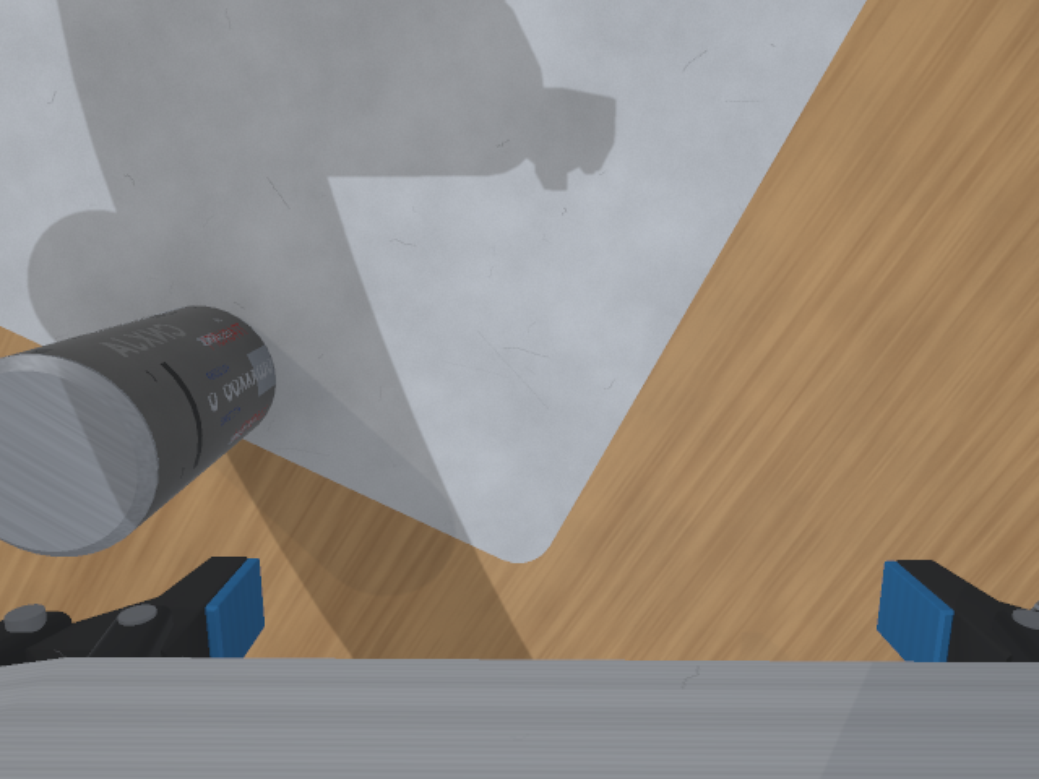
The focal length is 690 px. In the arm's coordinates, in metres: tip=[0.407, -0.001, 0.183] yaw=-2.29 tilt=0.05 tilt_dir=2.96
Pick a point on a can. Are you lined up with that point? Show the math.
Can: pixel (122, 424)
Going straight down, the gripper lands at: (529, 350)
Error right in the image ~ -0.126 m
Error up in the image ~ 0.001 m
Image right, in the arm's axes = (cos(yaw), sin(yaw)) = (cos(-2.29), sin(-2.29)) = (-0.659, -0.752)
Image up, in the arm's axes = (-sin(yaw), cos(yaw)) = (0.752, -0.659)
Move = error right * image right + error up * image up = -0.126 * (-0.659, -0.752) + 0.001 * (0.752, -0.659) = (0.084, 0.094) m
New position = tip + move = (0.407, -0.001) + (0.084, 0.094) = (0.491, 0.093) m
Distance to move = sqrt(0.084**2 + 0.094**2) = 0.126 m
Lined up (within 0.02 m)? 0.126 >= 0.02, so no
